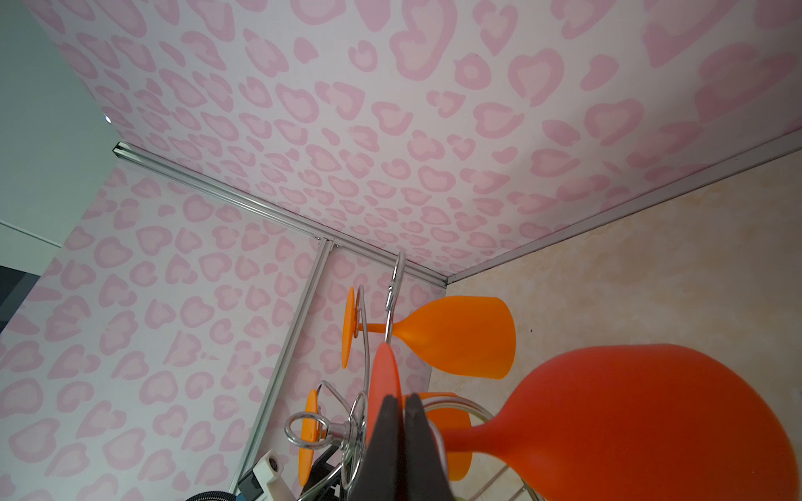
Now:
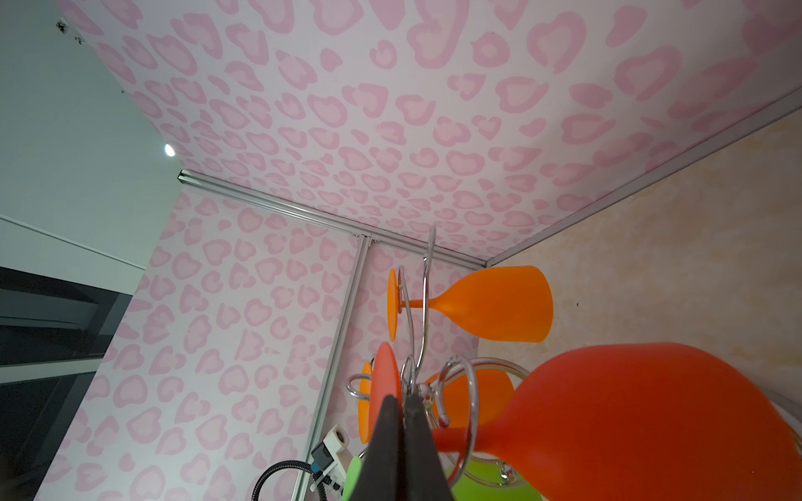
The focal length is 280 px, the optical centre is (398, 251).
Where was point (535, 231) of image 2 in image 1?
[497, 253]
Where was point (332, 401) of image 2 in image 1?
[274, 414]
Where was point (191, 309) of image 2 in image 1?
[113, 304]
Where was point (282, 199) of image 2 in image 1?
[238, 190]
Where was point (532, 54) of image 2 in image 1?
[512, 84]
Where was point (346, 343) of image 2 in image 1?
[296, 352]
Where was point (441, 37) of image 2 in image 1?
[425, 50]
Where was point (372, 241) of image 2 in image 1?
[334, 245]
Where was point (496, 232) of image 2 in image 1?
[459, 250]
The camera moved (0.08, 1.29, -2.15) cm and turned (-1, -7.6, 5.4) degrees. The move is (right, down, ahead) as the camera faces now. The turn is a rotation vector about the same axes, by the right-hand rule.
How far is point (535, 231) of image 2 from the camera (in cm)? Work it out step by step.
Match in image 1: (497, 253)
Lens distortion: small
Without the rotation = (497, 253) rotated by (1, 7.6, -5.4) degrees = (541, 236)
Shift in x = 541 - 535 = 6 px, too small to triangulate
Depth by eye ≈ 67.9 cm
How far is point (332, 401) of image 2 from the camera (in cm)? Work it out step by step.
Match in image 1: (274, 414)
Lens distortion: small, but non-square pixels can throw off triangulation
Depth by eye ≈ 76.2 cm
